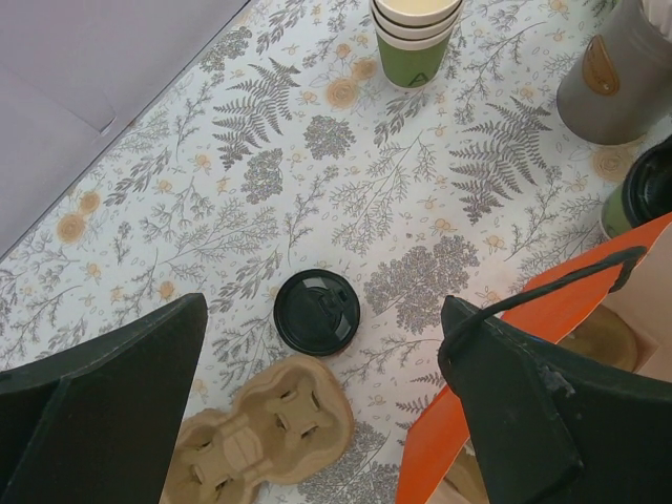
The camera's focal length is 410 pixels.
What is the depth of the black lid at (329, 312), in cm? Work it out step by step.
Real size ≈ 9.2 cm
Opposite edges: (274, 312), (359, 312)
Size in pixels = 359 - 274 = 85 px
Depth = focal length * real size / size in pixels = 410 * 9.2 / 85 = 44.4 cm
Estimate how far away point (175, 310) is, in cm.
12.4
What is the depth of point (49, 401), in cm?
6.7
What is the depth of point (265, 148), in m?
0.508
